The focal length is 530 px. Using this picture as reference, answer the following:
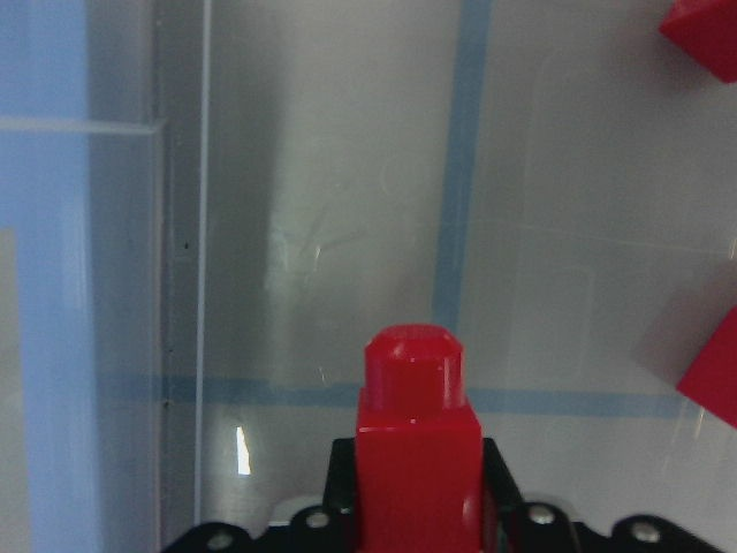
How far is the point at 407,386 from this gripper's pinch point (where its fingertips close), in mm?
39

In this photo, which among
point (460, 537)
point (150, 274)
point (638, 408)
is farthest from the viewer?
point (638, 408)

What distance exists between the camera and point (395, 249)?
0.608 ft

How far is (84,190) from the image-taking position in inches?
5.62

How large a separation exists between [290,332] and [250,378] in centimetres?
2.3

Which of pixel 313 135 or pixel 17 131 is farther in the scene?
pixel 313 135

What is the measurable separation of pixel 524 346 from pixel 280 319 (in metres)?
0.09

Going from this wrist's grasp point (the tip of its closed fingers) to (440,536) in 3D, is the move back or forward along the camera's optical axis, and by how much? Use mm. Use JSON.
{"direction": "back", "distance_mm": 29}

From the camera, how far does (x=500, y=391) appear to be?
0.654ft

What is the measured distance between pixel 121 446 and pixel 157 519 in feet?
0.14

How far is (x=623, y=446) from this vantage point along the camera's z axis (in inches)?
8.17

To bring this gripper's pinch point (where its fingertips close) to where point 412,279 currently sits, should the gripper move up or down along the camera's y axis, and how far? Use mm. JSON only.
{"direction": "up", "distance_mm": 57}

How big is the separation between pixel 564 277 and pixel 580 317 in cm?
1.7

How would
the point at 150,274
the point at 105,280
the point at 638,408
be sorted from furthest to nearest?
the point at 638,408
the point at 150,274
the point at 105,280

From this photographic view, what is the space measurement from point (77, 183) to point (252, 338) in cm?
7.5

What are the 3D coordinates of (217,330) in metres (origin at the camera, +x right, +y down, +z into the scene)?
(-0.054, 0.018, 0.187)

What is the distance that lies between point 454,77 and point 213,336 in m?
0.12

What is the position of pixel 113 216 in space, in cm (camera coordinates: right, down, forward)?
(-7.6, -1.8, 15.6)

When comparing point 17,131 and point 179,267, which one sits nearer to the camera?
point 17,131

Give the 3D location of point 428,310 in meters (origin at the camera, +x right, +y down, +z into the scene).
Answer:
(0.021, 0.011, 0.191)

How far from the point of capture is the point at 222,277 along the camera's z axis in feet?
0.60

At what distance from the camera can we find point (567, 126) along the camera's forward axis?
180mm

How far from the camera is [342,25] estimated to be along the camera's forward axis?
16.8 cm

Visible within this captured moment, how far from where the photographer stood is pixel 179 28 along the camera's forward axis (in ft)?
0.54

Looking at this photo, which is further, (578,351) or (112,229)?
(578,351)

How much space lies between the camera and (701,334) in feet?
0.65

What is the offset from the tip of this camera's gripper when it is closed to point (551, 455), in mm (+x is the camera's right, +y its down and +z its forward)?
(57, 11, 46)
